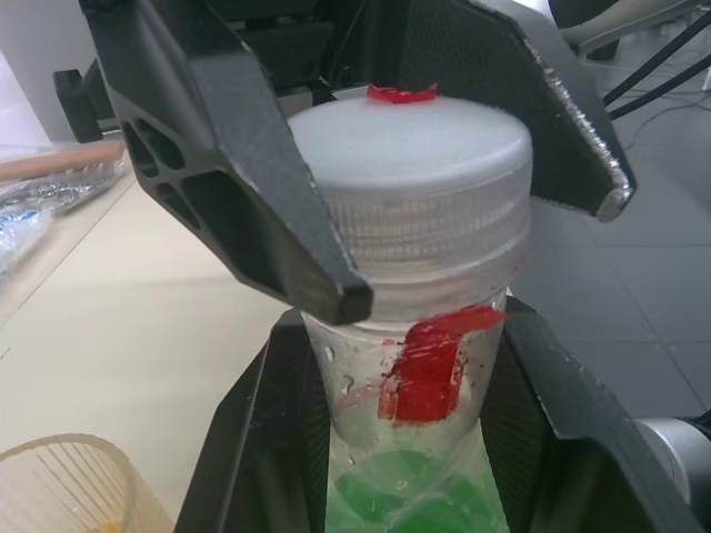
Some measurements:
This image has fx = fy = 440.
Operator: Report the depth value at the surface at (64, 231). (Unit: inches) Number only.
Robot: 17.6
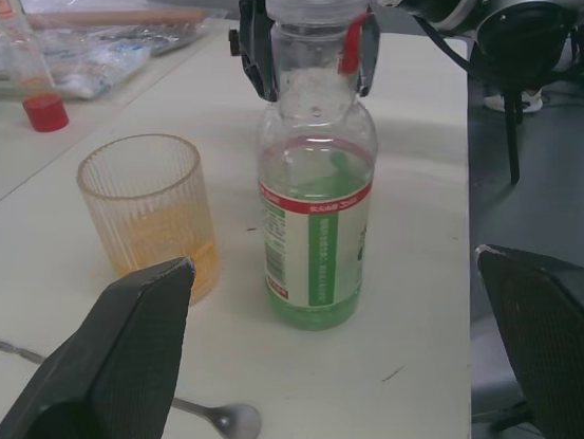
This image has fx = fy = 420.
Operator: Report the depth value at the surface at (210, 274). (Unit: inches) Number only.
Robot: 10.9
